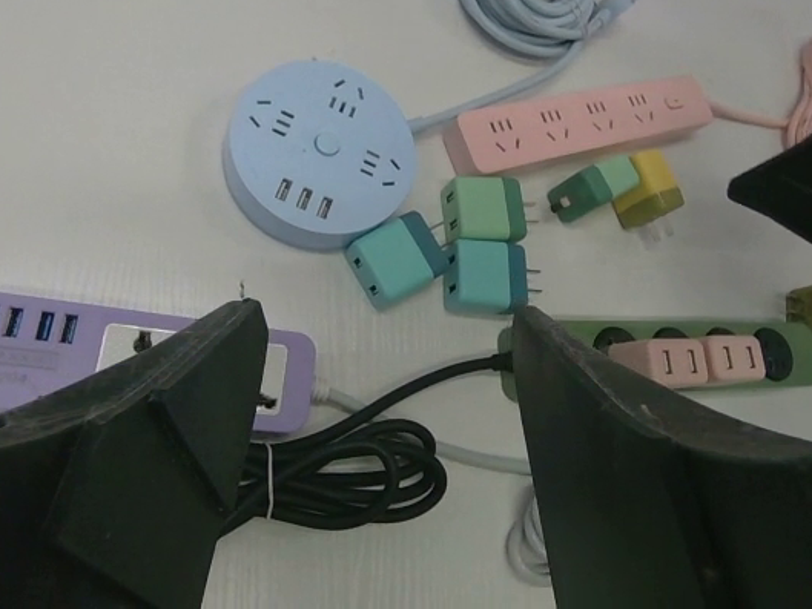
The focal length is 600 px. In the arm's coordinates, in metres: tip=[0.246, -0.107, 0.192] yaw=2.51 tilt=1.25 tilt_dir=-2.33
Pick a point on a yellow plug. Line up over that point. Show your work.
Yellow plug: pixel (654, 198)
Spot straight below the gripper: (279, 379)
Error right in the image ≈ 0.242 m
Error up in the image ≈ 0.132 m
Image right, in the arm's axes = (cos(yaw), sin(yaw)) = (cos(2.51), sin(2.51)) = (-0.807, 0.590)
Image up, in the arm's axes = (-sin(yaw), cos(yaw)) = (-0.590, -0.807)
Move = error right * image right + error up * image up = 0.242 * (-0.807, 0.590) + 0.132 * (-0.590, -0.807) = (-0.273, 0.036) m
Target = tip + move = (0.246, -0.107) + (-0.273, 0.036) = (-0.027, -0.071) m
Length of the move = sqrt((-0.273)^2 + 0.036^2) = 0.275 m
Lined up already (within 0.02 m)? 0.275 >= 0.02, so no
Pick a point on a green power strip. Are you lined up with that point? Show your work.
Green power strip: pixel (791, 356)
Spot straight below the gripper: (279, 379)
Error right in the image ≈ 0.354 m
Error up in the image ≈ 0.032 m
Image right, in the arm's axes = (cos(yaw), sin(yaw)) = (cos(2.51), sin(2.51)) = (-0.807, 0.590)
Image up, in the arm's axes = (-sin(yaw), cos(yaw)) = (-0.590, -0.807)
Move = error right * image right + error up * image up = 0.354 * (-0.807, 0.590) + 0.032 * (-0.590, -0.807) = (-0.305, 0.183) m
Target = tip + move = (0.246, -0.107) + (-0.305, 0.183) = (-0.059, 0.076) m
Length of the move = sqrt((-0.305)^2 + 0.183^2) = 0.356 m
Lined up (within 0.02 m)? 0.356 >= 0.02, so no
